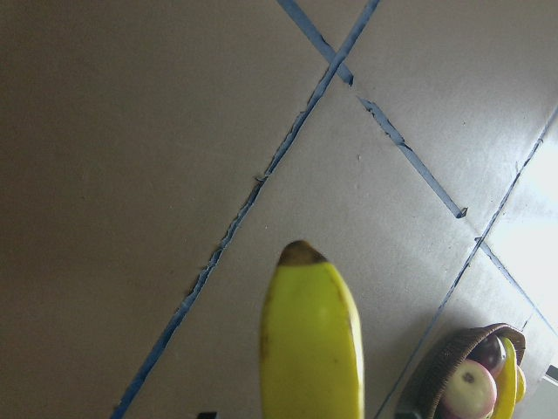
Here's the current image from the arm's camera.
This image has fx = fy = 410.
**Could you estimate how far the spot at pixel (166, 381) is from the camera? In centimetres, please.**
It's about 32.4 cm away.

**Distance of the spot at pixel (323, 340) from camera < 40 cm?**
Yes

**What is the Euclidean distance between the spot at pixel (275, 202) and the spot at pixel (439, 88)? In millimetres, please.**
Straight line: 217 mm.

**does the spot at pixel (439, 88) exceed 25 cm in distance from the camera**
Yes

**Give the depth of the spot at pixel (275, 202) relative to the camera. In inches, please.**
It's 13.0 in away.

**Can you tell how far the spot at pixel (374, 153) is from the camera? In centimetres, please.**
Around 38.3 cm.

